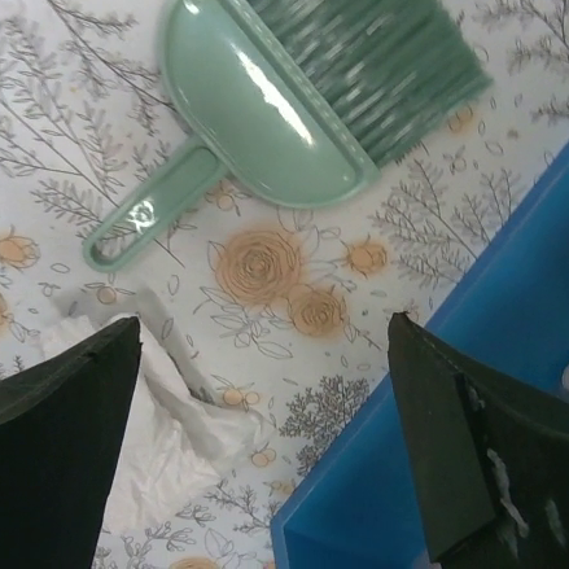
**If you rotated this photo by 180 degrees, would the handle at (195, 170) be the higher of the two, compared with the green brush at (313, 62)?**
yes

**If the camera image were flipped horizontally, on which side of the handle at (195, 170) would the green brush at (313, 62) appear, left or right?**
left

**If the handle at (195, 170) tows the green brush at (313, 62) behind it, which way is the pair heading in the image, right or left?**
left

